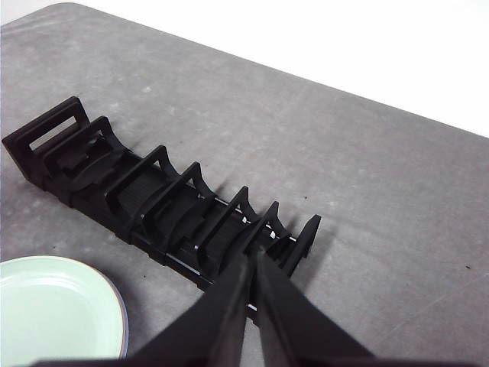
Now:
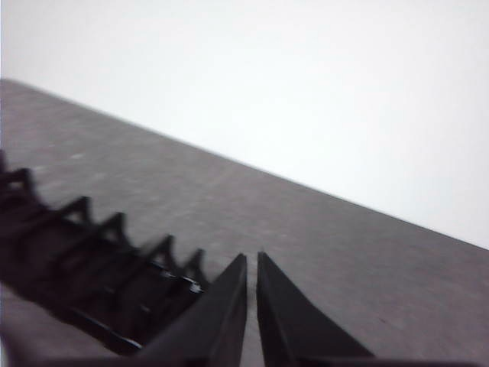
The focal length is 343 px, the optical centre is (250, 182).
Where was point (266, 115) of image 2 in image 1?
[344, 25]
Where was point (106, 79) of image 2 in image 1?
out of view
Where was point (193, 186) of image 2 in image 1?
[264, 117]
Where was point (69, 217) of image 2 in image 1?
[150, 164]
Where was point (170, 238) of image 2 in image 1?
[243, 189]
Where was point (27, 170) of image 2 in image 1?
[106, 117]
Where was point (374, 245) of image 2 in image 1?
[465, 177]
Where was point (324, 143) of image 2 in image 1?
[415, 56]
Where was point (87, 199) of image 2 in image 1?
[164, 148]
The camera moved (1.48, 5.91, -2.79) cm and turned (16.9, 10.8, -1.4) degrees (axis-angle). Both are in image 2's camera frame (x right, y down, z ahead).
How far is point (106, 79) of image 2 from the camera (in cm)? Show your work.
Match in image 1: out of view, so can't triangulate
Depth by eye ≈ 82.5 cm
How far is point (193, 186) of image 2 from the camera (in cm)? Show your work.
Match in image 1: (264, 117)
Lens distortion: small
Without the rotation = (264, 117) rotated by (-16.9, -10.8, 1.4) degrees = (199, 219)
Disparity in y = 219 − 186 = 33 px
Pixels from centre = 219 − 182 = 37 px
Depth = (focal length × move down − pixels from centre × move ahead) ÷ disparity = (343 × 5.91 − 37 × (-2.79)) ÷ 33 = (2027.13 − (-103.23)) ÷ 33 = 2130.36 ÷ 33 = 64.6 cm
